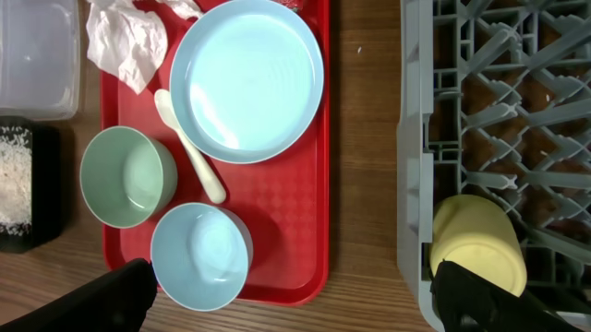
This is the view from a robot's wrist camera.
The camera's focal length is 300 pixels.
If I'm the end effector, what's the offset to the white tissue near 127,41 from my fingertips in cm? No need to be exact. Reply in plain English. Answer: That's 20 centimetres to the left, 6 centimetres up and 32 centimetres forward.
Is the yellow cup leftward or rightward of the gripper? Reply in plain English. Answer: Going by the photo, right.
How far forward until the jaws are level with the yellow cup in cm? No need to be exact. Reply in plain English. Answer: Approximately 9 centimetres.
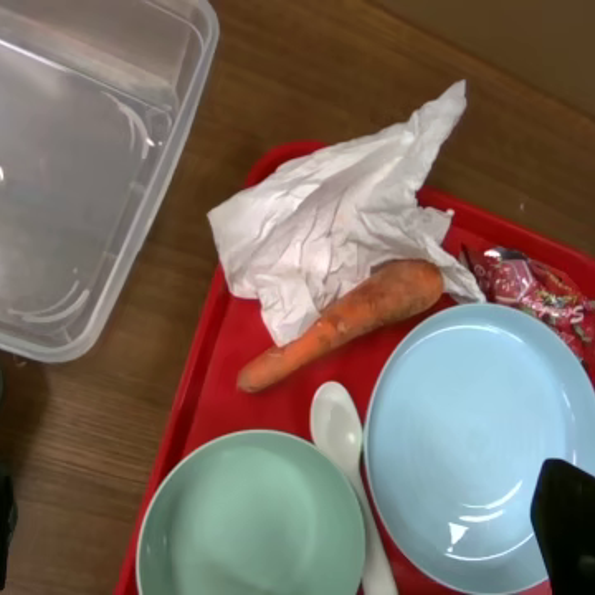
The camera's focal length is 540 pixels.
Is the red snack wrapper leftward or rightward of the gripper? Reply in plain English. Answer: Going by the photo, right.
How far forward until the jaws are level with the red tray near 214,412 in cm? No need to be exact. Reply in plain English. Answer: Approximately 19 centimetres.
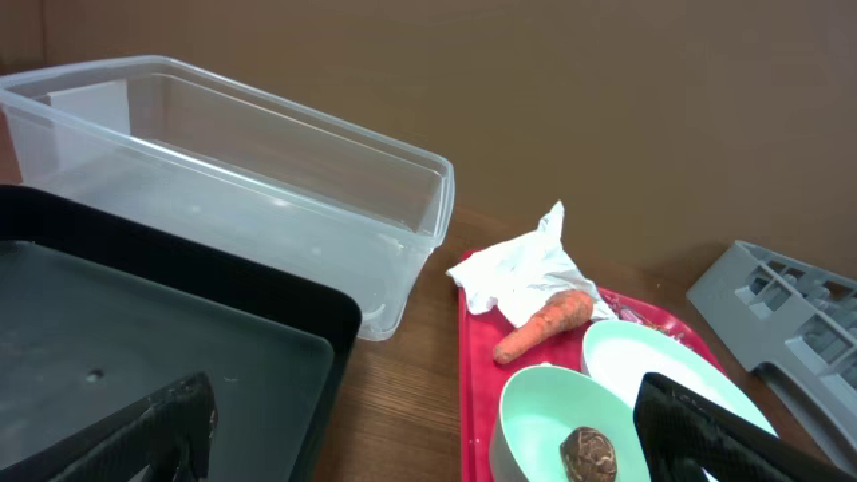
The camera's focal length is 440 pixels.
Is the pale mint bowl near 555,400 leftward or rightward of the gripper? Reply in plain English. Answer: Going by the photo, right.
How far forward until the jaws are level with the pale mint bowl in cm? No need to be exact. Reply in plain English. Answer: Approximately 17 centimetres.
